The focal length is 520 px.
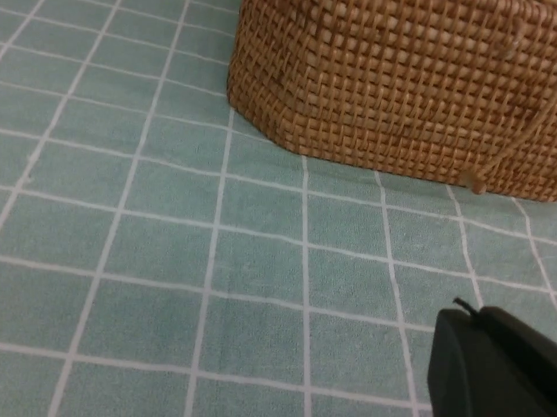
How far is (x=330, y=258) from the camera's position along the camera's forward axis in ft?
0.938

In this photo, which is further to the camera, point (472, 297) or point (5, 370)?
point (472, 297)

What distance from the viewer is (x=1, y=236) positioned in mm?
238

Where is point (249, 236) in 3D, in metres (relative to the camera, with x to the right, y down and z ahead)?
(-0.016, 0.015, 0.280)

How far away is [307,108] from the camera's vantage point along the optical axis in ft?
1.004

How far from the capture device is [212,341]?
0.751ft

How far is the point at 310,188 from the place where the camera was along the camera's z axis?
12.71 inches

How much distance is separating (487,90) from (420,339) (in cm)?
14.3

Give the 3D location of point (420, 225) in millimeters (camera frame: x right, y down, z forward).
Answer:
(88, 10, 328)

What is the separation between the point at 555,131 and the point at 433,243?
0.097 m

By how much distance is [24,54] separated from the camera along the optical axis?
0.342m

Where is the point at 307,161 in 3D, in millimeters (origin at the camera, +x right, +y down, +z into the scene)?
(19, -31, 339)

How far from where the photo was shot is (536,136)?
1.036ft

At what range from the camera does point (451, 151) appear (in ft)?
1.076

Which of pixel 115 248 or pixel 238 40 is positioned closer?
pixel 115 248

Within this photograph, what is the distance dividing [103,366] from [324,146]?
18.9 centimetres

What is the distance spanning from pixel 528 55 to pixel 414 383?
17.6 cm

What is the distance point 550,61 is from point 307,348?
195 millimetres

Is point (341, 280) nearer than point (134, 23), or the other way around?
point (341, 280)

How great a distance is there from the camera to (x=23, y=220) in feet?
0.810

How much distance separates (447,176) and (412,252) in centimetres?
6.8

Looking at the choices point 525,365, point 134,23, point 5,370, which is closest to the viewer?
point 525,365

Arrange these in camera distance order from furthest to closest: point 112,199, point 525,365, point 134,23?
1. point 134,23
2. point 112,199
3. point 525,365
